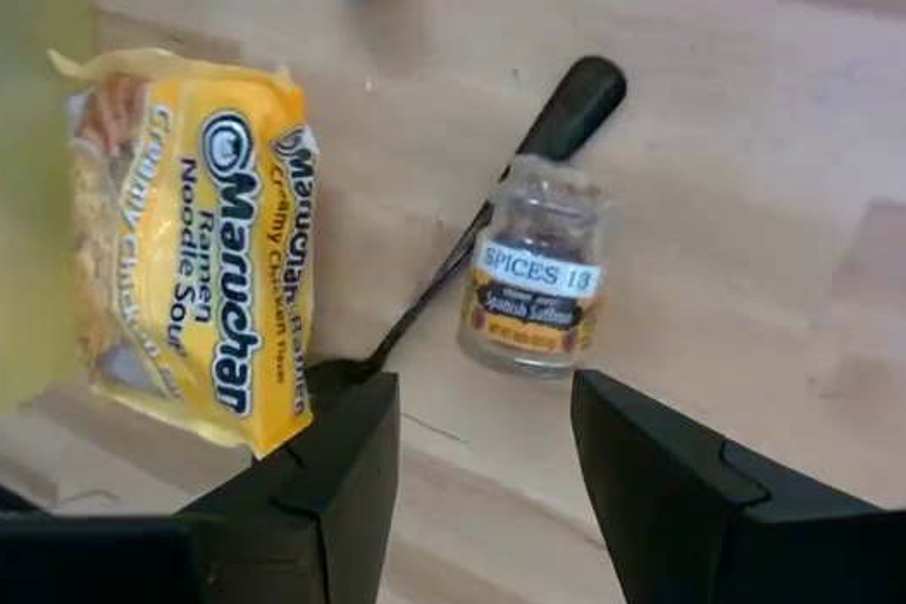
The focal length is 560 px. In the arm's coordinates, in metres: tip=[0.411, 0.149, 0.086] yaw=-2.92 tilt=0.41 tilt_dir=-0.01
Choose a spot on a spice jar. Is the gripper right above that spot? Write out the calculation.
Spice jar: at (533, 288)
Going straight down, the gripper lands at: (556, 327)
Offset right in the picture ≈ -0.006 m
Offset up in the picture ≈ 0.011 m
Picture right, in the arm's axes = (cos(yaw), sin(yaw)) = (cos(-2.92), sin(-2.92)) = (-0.976, -0.220)
Picture up, in the arm's axes = (-sin(yaw), cos(yaw)) = (0.220, -0.976)
Move = offset right · picture right + offset up · picture up = -0.006 · (-0.976, -0.220) + 0.011 · (0.220, -0.976) = (0.008, -0.009) m
New position = tip + move = (0.411, 0.149) + (0.008, -0.009) = (0.419, 0.140) m
Distance to move = √(0.008² + (-0.009)²) = 0.012 m
Lined up (within 0.02 m)? 0.012 < 0.02, so yes
